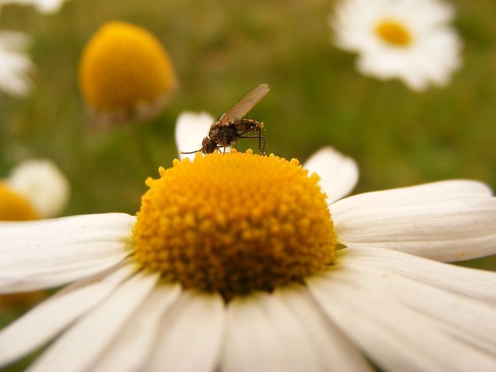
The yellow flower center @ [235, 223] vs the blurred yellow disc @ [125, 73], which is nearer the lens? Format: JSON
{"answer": "yellow flower center"}
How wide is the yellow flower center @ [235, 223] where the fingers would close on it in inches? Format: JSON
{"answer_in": 0.5}
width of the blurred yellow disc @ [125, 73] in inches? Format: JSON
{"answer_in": 0.4}
